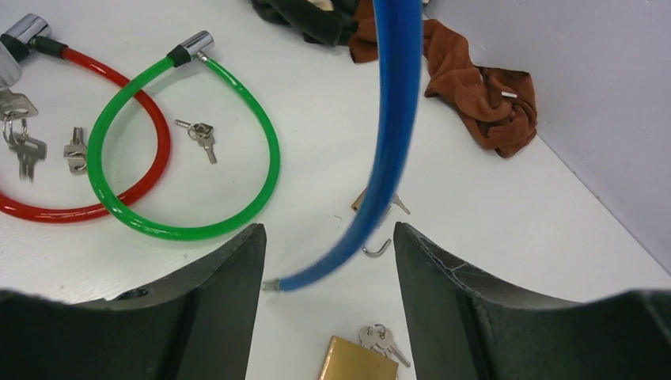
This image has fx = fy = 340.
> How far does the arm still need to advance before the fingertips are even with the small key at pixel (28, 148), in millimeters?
153mm.
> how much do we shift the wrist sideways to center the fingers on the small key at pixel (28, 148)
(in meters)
Left 0.288m.
